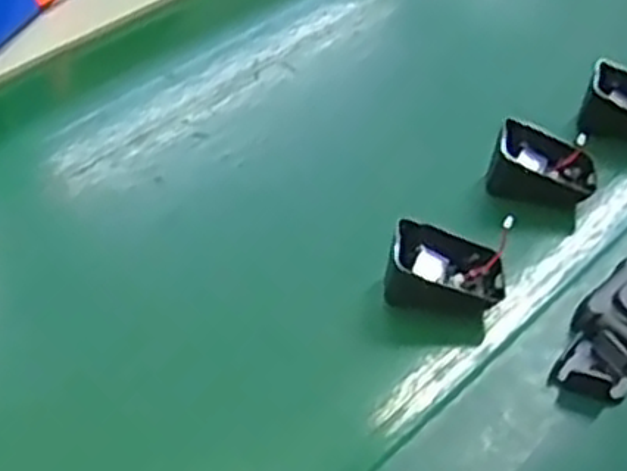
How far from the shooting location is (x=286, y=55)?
725 mm

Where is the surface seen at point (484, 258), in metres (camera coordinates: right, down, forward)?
(0.102, 0.014, 0.560)

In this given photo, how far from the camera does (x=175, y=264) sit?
888 mm

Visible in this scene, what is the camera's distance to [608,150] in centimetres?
66.1

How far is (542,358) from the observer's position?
52.8 cm

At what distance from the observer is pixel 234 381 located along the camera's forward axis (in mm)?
929

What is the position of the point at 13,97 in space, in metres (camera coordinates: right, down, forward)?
(-0.246, -0.113, 0.752)

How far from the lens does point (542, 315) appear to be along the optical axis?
0.551 meters

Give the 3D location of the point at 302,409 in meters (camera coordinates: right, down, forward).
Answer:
(-0.012, 0.177, 0.937)

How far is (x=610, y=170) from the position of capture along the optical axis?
0.663 m

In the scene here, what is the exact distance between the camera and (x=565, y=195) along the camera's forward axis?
606 mm

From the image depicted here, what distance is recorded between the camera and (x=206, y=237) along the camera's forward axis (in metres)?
0.871
